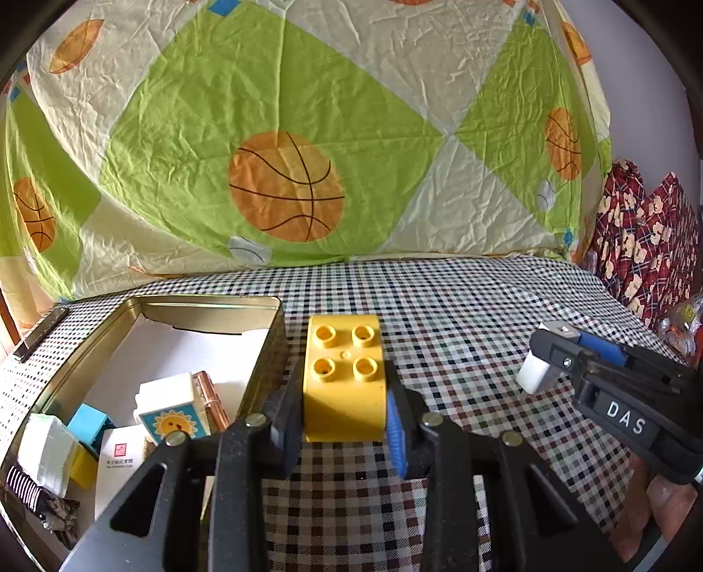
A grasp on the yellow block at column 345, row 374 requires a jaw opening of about 3 cm.
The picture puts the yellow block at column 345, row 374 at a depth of 10 cm.
